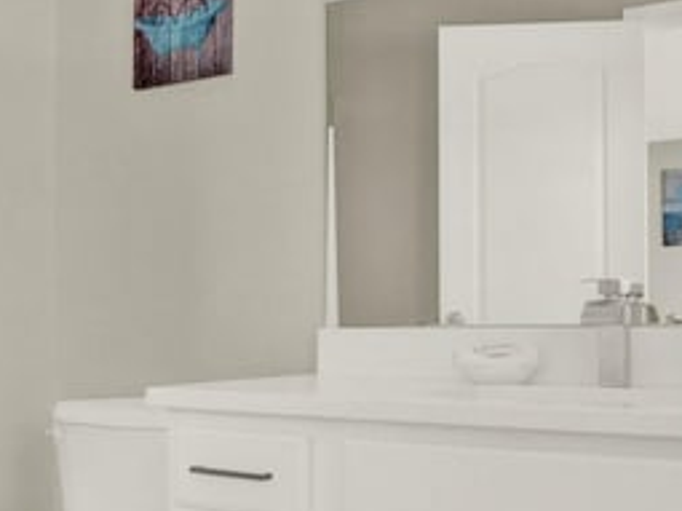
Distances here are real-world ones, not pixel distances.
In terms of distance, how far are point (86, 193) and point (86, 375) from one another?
1.69 ft

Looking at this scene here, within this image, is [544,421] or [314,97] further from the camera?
[314,97]

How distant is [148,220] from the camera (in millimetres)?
2427

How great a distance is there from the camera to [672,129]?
174 cm

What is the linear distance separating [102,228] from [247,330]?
0.58m

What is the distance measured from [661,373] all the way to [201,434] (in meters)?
0.88

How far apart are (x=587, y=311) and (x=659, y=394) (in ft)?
0.91

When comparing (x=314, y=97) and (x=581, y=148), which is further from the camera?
(x=314, y=97)

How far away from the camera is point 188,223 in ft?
7.71

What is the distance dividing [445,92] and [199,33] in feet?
2.40

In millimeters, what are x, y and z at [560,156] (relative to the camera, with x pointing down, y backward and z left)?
(-194, -1834, -439)

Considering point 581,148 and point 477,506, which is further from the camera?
point 581,148

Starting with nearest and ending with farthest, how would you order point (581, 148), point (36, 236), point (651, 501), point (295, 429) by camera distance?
point (651, 501)
point (295, 429)
point (581, 148)
point (36, 236)

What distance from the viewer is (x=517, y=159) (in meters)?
1.89

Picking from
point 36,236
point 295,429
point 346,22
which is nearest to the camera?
point 295,429

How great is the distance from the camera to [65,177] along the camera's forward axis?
261 cm

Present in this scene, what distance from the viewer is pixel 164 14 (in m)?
2.44

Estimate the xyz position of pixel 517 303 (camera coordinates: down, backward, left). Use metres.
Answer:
(0.10, -1.86, -0.36)

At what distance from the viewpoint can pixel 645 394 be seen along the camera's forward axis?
1486 mm

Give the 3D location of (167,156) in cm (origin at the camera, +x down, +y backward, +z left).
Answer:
(-26, -240, 46)

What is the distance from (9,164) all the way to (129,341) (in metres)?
0.60

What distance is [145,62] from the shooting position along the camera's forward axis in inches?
97.2

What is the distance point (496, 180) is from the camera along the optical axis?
6.27 feet
